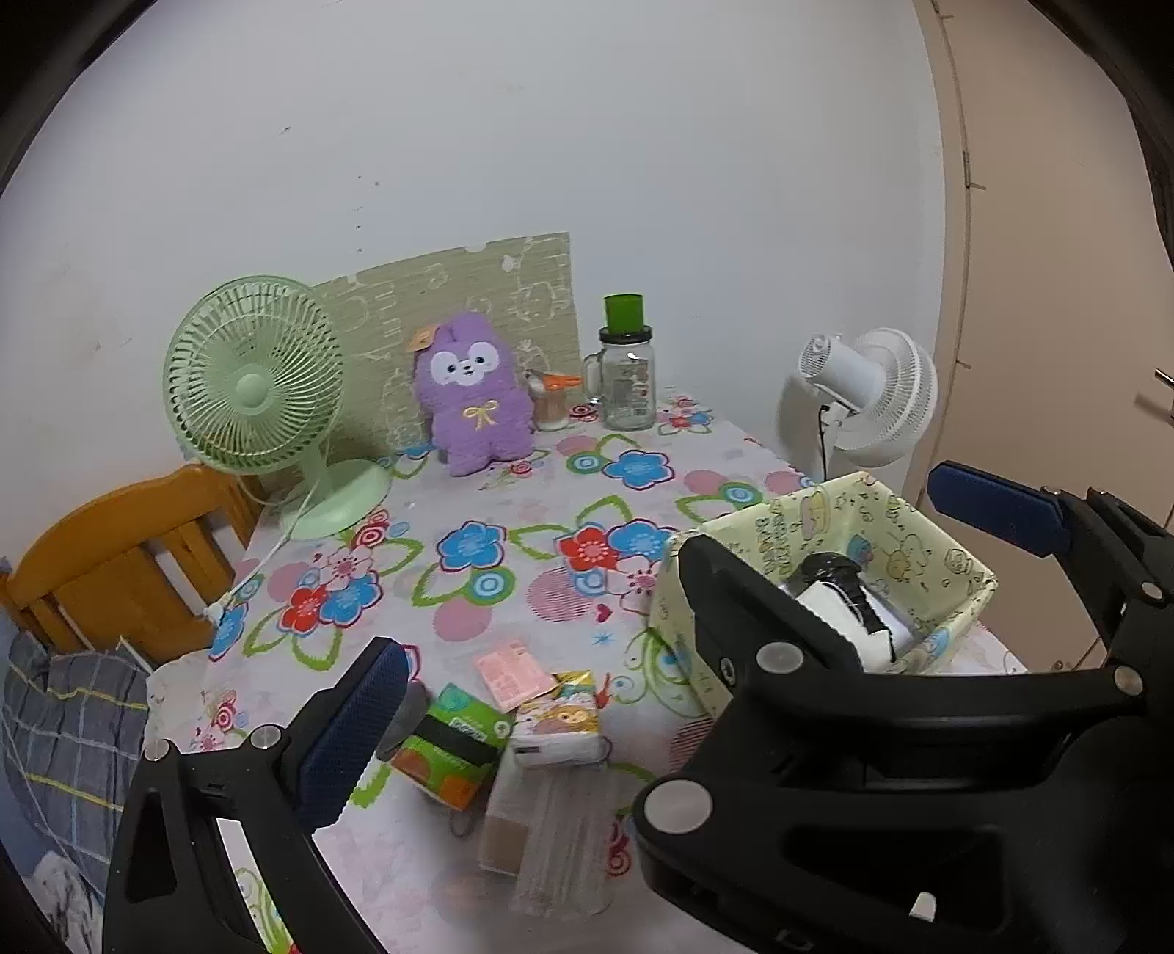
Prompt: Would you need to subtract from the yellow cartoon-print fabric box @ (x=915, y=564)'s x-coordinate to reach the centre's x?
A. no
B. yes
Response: B

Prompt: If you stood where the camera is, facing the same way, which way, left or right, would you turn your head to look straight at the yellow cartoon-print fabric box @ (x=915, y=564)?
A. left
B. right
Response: B

